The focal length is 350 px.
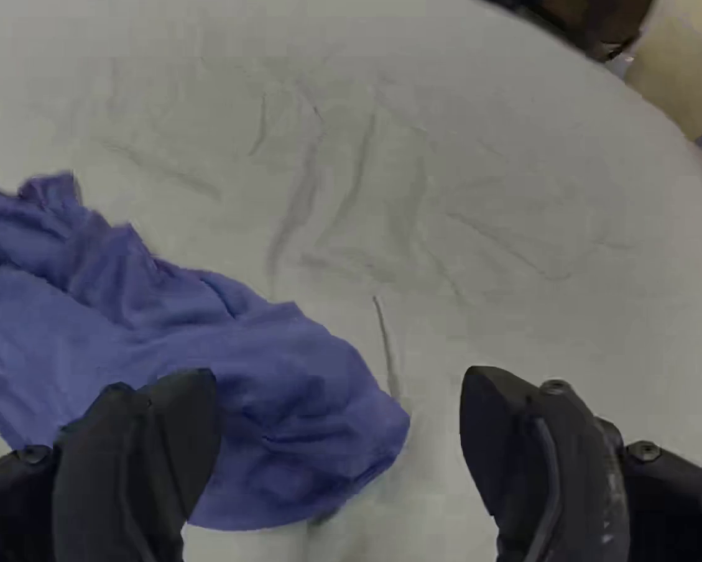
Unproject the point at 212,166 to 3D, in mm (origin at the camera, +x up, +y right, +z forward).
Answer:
(94, -118, 273)

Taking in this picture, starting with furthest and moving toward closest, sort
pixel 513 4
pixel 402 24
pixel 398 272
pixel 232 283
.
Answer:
pixel 513 4
pixel 402 24
pixel 398 272
pixel 232 283

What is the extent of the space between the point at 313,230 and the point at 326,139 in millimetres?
102

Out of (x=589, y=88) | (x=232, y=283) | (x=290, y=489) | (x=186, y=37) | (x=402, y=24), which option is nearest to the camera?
(x=290, y=489)

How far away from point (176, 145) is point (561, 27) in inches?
50.34

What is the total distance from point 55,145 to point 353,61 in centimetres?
35.2

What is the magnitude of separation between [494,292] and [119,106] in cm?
39.9

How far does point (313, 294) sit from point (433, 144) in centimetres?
20.6

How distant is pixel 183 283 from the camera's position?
0.214 m

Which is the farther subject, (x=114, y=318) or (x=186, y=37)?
(x=186, y=37)

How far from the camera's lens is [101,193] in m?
0.241

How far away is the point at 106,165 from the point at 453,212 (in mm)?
317

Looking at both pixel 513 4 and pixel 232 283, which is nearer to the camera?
pixel 232 283

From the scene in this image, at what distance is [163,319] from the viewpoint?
19.9 cm

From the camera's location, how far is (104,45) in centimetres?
30.5

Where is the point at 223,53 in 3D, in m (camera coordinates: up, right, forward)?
(0.261, -0.152, 0.335)

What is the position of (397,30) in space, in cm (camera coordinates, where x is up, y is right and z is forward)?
(36.8, 7.2, 43.0)

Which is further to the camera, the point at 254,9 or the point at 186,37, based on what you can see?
the point at 254,9

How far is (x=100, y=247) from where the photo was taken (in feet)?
0.681

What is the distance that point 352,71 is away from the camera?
363 millimetres

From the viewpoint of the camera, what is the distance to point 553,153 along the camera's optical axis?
0.382 meters

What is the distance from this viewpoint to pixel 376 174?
1.001 feet

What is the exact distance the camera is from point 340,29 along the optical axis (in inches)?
15.75
